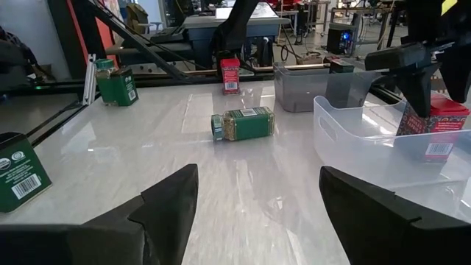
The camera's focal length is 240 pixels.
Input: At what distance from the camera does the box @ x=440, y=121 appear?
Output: 30.5 cm
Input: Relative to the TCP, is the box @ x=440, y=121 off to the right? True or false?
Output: true
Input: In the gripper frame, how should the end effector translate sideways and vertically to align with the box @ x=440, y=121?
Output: 25.2 cm right and 3.6 cm down
